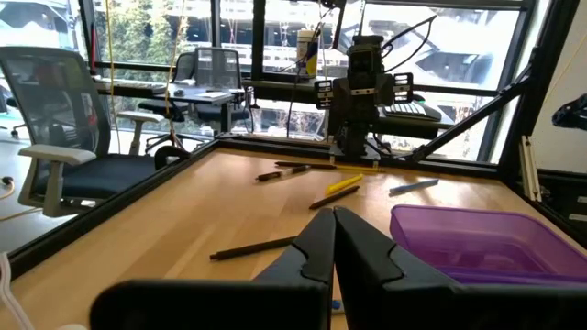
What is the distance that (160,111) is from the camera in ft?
7.078

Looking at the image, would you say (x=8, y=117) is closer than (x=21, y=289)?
No

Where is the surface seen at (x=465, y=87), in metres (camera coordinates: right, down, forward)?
(1.947, -0.930, 3.390)

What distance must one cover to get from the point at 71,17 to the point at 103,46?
40.2cm

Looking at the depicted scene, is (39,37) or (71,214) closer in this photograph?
(71,214)

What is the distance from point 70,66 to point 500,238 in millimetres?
1964

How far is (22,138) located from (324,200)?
414.8cm

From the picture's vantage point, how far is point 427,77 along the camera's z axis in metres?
3.399

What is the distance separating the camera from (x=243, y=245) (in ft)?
1.349

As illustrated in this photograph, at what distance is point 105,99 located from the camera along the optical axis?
2097 mm

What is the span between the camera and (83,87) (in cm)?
159.9

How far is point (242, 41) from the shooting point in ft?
10.946

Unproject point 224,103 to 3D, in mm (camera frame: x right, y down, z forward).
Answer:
(-540, -490, 2228)

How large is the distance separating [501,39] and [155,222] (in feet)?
13.057

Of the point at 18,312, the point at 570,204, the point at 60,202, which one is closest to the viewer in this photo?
the point at 18,312

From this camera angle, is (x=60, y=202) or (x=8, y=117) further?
(x=8, y=117)

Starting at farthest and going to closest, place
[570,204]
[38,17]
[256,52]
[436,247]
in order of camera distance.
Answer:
1. [38,17]
2. [256,52]
3. [570,204]
4. [436,247]

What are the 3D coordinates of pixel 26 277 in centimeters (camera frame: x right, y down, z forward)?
(-30.0, 12.1, 32.6)

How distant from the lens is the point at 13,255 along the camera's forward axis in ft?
1.099

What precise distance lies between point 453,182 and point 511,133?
0.176 meters

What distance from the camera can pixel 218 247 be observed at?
0.403 m

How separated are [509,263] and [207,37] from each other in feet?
11.719

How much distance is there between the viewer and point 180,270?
35.4 cm
